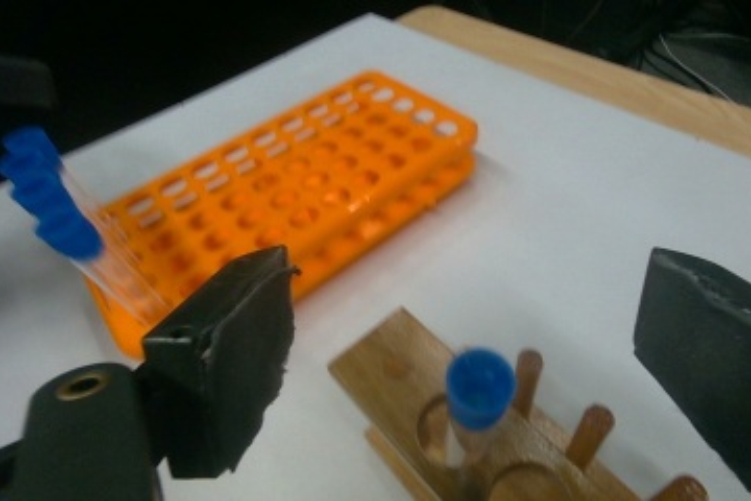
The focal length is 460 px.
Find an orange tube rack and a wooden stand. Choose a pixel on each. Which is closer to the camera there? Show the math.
Orange tube rack: at (291, 197), depth: about 27.9 cm
Wooden stand: at (395, 376), depth: about 15.1 cm
Compare the depths: 15.1 < 27.9
Answer: wooden stand
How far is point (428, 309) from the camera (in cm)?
26.8
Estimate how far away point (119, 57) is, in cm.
93.4
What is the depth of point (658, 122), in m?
0.394
